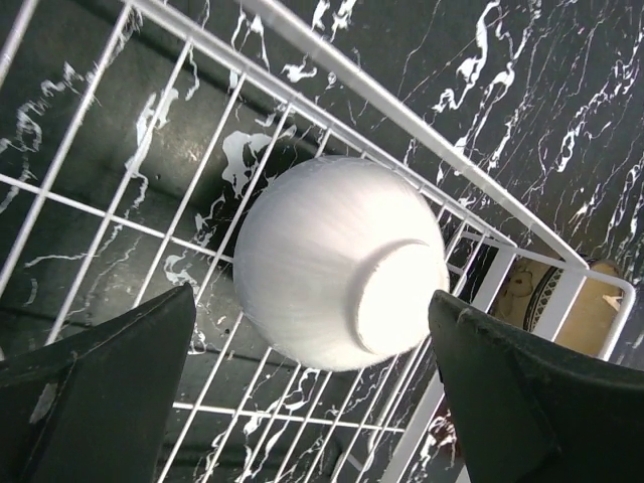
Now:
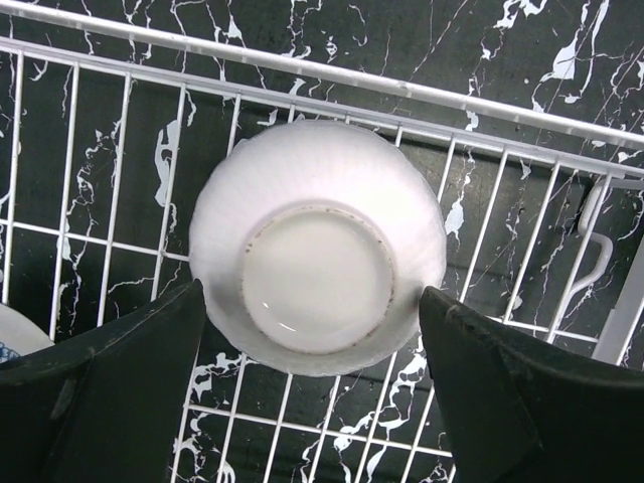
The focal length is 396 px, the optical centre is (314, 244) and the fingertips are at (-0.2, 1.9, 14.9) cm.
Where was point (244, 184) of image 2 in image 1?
[356, 207]
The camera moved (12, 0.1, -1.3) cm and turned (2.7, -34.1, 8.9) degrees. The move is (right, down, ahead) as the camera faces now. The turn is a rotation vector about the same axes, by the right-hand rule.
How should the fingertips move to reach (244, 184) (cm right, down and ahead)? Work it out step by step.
Same point in image 1: (356, 207)
Lens distortion: small
Without the rotation = (356, 207) rotated by (-2.7, 34.1, -8.9) degrees = (638, 188)
Parallax in x = 638 - 244 = 394 px
Pixels from centre = 638 - 314 = 324 px
Depth = (focal length * move right - pixels from centre * move ahead) / parallax = (396 * 12 - 324 * (-1.3)) / 394 = (4752 - (-421.2)) / 394 = 5173.2 / 394 = 13.1 cm
Right of the camera = (x - centre x) * depth / focal length = (244 - 314) * 13.1 / 396 = -2.3 cm
Down from the camera = (y - centre y) * depth / focal length = (184 - 244) * 13.1 / 396 = -2.0 cm
Offset = (right, down, depth) - fingertips = (-2.3, -2.0, 13.1) - (-0.2, 1.9, 14.9) = (-2.1, -3.9, -1.8) cm
Between the fingers? no
